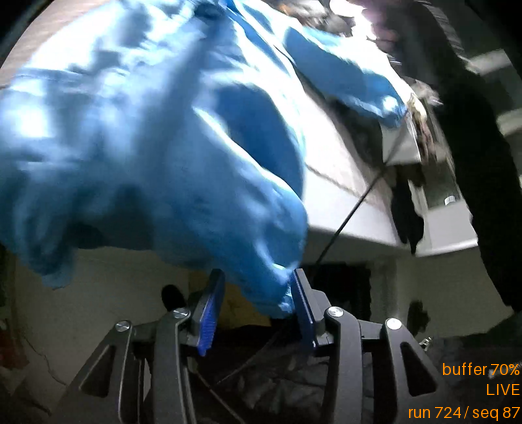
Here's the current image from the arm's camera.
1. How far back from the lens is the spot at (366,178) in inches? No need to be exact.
13 in
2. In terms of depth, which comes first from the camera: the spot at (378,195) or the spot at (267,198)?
the spot at (267,198)
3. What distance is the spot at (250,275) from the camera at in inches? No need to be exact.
4 in
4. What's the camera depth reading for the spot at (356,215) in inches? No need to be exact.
10 in
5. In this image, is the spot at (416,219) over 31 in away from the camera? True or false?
false
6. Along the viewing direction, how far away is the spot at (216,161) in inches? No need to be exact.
3 in
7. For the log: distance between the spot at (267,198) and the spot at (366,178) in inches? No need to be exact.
12 in
